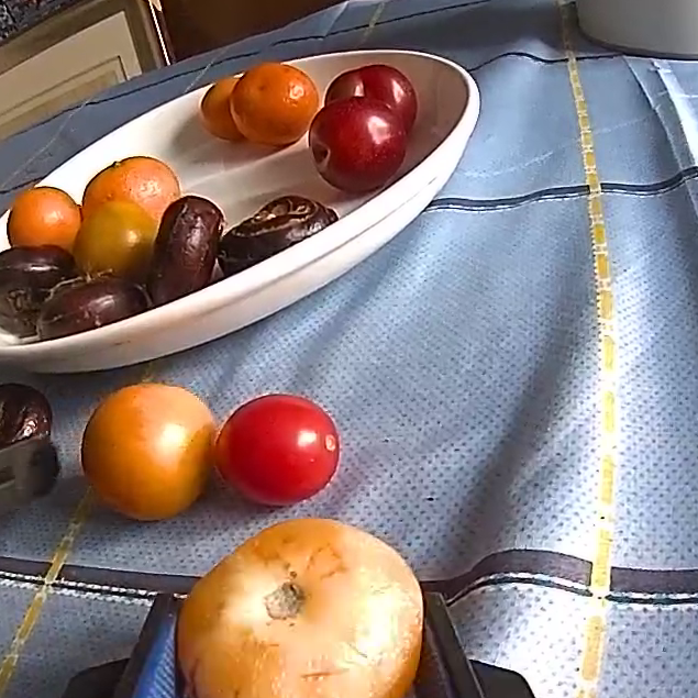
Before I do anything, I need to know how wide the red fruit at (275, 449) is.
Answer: That'd be about 3.2 cm.
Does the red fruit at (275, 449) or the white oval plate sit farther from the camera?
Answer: Probably the white oval plate.
